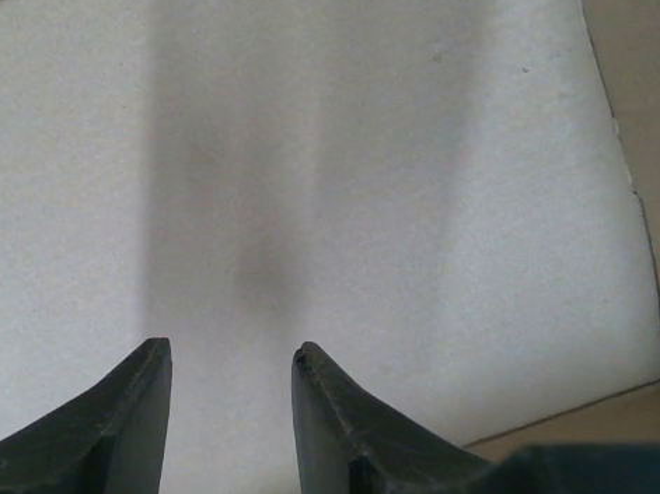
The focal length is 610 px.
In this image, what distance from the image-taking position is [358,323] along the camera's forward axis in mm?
186

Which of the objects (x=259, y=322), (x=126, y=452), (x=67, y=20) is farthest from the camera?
(x=259, y=322)

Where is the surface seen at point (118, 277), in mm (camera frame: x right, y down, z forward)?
(-64, 9, 176)

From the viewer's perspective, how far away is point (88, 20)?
0.521 ft

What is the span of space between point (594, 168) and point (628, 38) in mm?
35

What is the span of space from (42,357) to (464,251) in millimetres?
133

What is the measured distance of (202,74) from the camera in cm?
16.5

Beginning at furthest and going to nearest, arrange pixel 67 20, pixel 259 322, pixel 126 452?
1. pixel 259 322
2. pixel 67 20
3. pixel 126 452

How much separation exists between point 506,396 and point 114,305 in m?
0.12

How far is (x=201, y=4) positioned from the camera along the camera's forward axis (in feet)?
0.53

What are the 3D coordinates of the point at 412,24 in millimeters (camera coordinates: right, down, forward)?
(21, -58, 168)

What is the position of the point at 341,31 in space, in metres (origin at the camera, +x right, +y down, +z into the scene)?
(0.002, -0.057, 0.166)

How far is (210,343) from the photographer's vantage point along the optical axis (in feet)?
0.60

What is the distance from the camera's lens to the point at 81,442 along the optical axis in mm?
78

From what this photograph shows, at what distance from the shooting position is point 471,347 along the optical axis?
0.19 metres

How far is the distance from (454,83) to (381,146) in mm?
25

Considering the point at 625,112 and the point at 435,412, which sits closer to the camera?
the point at 625,112

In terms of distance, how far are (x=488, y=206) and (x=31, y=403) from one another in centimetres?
15.4

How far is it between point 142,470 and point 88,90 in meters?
0.11

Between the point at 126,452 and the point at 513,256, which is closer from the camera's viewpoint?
the point at 126,452

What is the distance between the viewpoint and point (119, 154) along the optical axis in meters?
0.17

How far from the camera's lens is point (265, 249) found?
17.8cm

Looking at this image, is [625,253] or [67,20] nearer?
[67,20]
